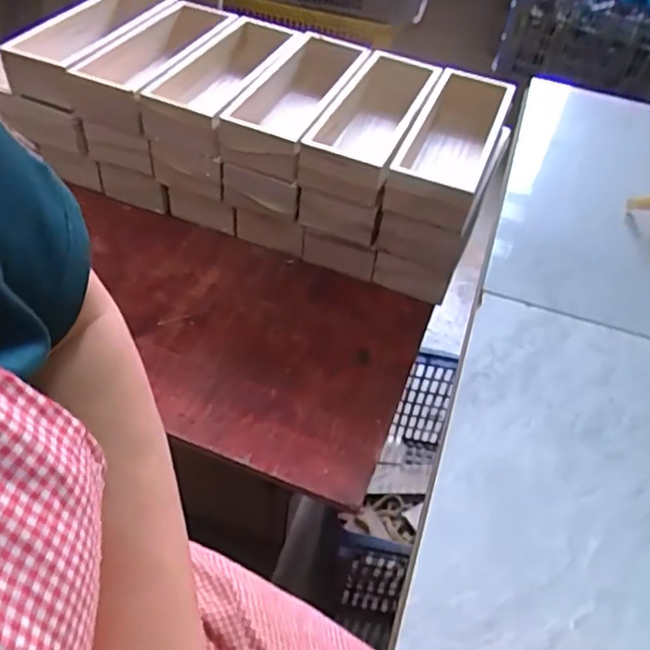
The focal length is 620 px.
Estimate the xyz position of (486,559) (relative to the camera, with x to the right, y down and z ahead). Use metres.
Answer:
(0.093, 0.135, 0.355)

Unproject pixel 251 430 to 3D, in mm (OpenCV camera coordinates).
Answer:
(-81, 116, 679)

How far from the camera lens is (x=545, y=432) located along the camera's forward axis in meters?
0.42

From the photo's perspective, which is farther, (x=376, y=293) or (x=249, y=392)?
(x=376, y=293)

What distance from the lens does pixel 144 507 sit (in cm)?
28.3

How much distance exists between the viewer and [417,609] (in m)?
0.33

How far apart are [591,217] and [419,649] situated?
0.44 m

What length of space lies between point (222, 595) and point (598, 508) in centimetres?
23.6

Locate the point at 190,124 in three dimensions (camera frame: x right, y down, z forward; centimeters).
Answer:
(-16.7, -24.8, 76.3)

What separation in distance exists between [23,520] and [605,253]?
54.9 cm

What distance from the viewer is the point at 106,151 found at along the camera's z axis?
86.7cm

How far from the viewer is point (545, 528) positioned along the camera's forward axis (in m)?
0.37

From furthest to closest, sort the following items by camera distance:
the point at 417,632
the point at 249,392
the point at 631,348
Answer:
1. the point at 249,392
2. the point at 631,348
3. the point at 417,632

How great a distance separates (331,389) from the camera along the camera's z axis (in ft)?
2.43

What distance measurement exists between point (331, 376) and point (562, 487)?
399 millimetres

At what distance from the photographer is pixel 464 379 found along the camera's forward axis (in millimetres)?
440

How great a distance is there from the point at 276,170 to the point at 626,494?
21.34 inches

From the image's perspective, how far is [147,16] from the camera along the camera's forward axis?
3.408 feet

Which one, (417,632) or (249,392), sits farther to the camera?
(249,392)

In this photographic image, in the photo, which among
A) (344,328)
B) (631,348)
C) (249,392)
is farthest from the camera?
(344,328)

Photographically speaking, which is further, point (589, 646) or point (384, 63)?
point (384, 63)

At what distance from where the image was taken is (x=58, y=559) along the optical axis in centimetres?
15.9

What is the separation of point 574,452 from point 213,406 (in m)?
0.40
